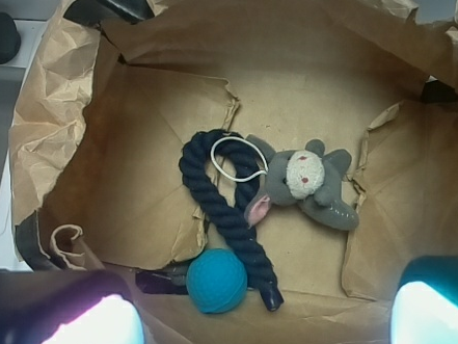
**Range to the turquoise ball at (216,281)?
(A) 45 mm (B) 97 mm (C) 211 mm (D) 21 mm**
(C)

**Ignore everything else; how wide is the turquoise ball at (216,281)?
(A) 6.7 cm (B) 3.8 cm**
(B)

